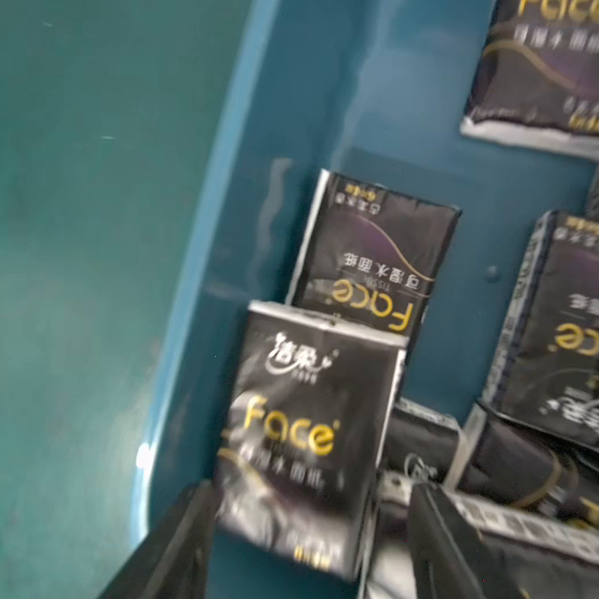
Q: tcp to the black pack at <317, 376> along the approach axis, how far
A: 25 mm
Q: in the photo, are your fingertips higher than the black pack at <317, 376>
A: no
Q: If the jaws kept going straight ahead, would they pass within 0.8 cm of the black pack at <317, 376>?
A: no
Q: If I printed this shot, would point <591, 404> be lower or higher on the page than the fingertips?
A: higher
